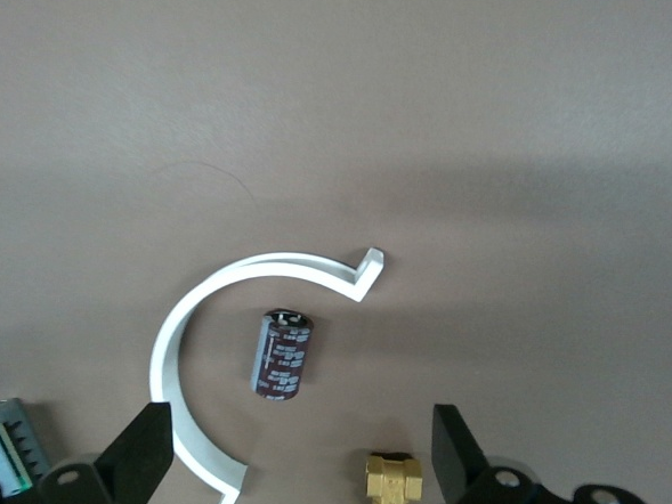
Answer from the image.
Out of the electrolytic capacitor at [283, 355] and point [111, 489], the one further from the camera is the electrolytic capacitor at [283, 355].
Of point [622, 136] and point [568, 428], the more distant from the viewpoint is point [568, 428].
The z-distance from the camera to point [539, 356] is 27.2 centimeters.
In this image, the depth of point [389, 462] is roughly 28.0 centimeters.
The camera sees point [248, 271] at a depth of 24.3 centimeters.
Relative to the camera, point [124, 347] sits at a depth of 28.2 centimeters.
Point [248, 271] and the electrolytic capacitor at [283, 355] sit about 5.1 centimeters from each other.
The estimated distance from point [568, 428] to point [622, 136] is 18.1 centimeters.
